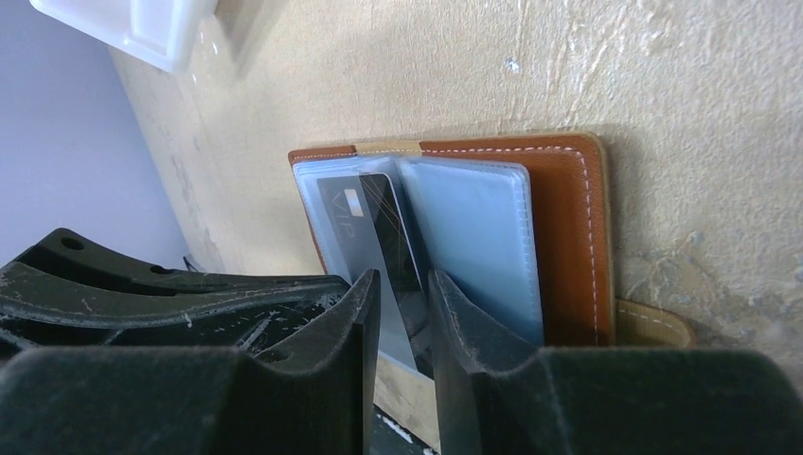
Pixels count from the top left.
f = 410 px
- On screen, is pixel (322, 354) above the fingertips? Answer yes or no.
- no
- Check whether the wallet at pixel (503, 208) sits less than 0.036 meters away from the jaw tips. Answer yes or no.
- no
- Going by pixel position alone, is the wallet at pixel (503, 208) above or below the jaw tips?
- above
